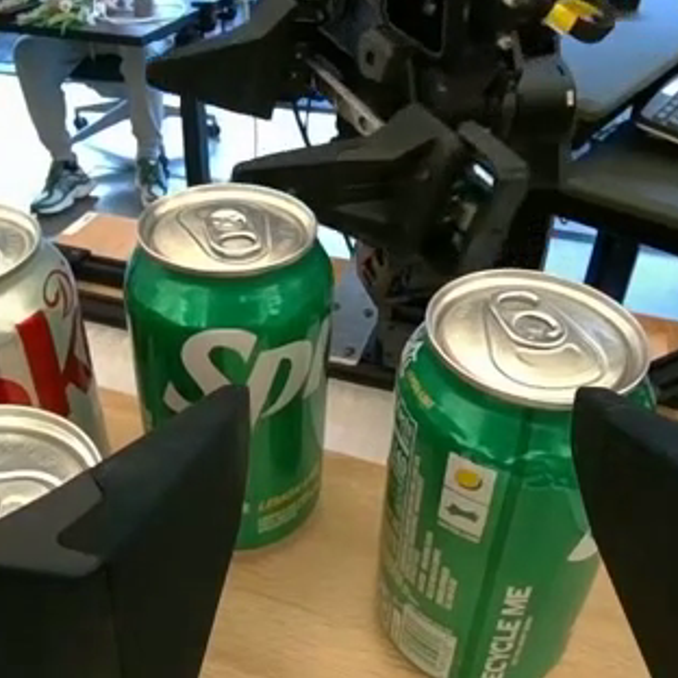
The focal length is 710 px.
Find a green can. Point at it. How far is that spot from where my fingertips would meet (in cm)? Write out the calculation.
Where the fingertips would meet: pixel (390, 421), depth: about 11.0 cm
Green can: pixel (229, 277), depth: about 19.9 cm
Ahead = object depth - fingertip depth = 19.9 - 11.0 = 8.9 cm
Right of the fingertips: about -3.7 cm
Down from the fingertips: about -2.5 cm
Distance = sqrt(ahead^2 + right^2 + down^2) = sqrt(8.9^2 + (-3.7)^2 + (-2.5)^2) = 10.0 cm
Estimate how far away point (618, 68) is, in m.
0.834
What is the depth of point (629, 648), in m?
0.233
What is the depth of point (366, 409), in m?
0.534
